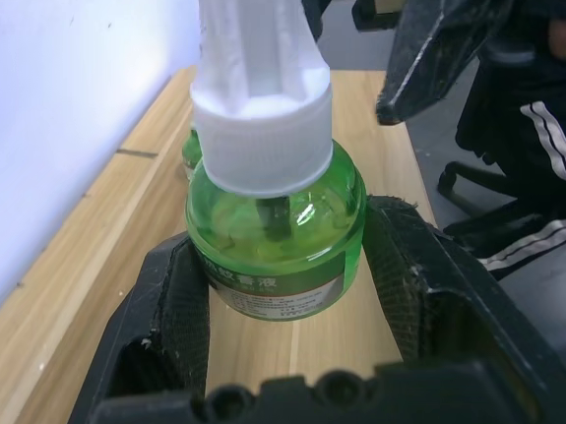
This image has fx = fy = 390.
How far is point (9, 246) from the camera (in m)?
0.26
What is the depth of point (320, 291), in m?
0.09
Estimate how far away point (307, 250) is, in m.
0.08
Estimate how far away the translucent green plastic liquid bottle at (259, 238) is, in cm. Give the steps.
Real span ≈ 3.6 cm
Endpoints: (198, 249), (363, 222)
Span in the image = √((363 − 198)² + (249 − 222)²) = 167 px
Distance from the camera = focal length × real span / span in the image = 390 × 3.6 / 167 = 8.4 cm
